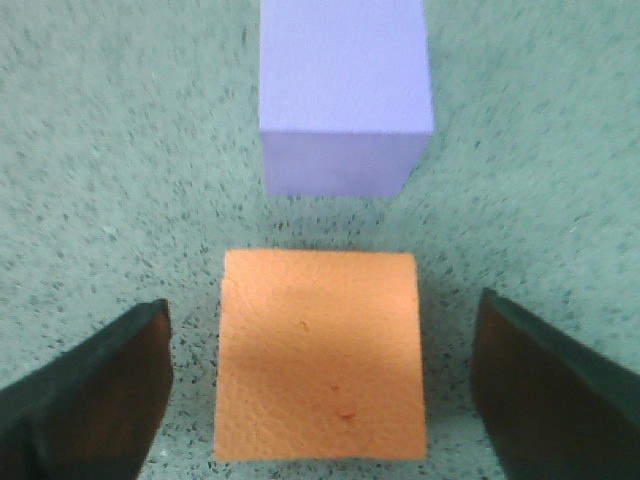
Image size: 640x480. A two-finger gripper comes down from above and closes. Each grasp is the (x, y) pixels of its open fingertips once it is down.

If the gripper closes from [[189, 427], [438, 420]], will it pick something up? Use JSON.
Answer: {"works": true}

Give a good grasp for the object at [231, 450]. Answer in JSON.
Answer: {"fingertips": [[197, 352], [429, 354]]}

